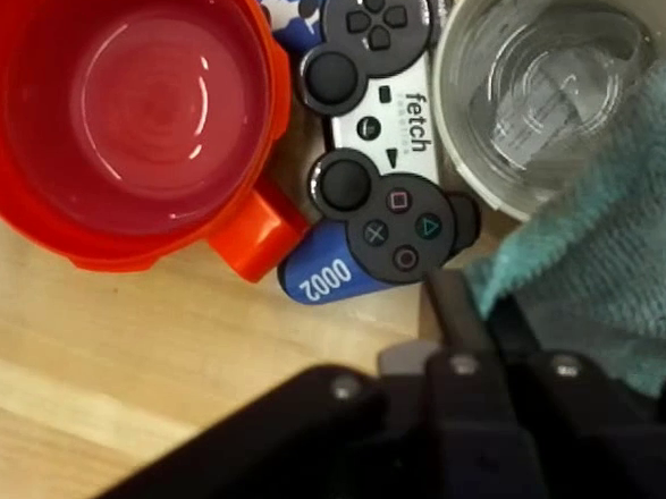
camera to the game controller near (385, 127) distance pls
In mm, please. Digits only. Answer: 348
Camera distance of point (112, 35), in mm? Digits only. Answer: 392
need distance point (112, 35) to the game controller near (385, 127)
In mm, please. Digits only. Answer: 143
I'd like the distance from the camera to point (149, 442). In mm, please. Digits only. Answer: 428
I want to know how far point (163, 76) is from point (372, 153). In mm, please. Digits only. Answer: 114
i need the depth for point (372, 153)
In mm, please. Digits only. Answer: 349
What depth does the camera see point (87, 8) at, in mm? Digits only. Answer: 377
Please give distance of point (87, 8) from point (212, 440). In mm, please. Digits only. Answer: 317
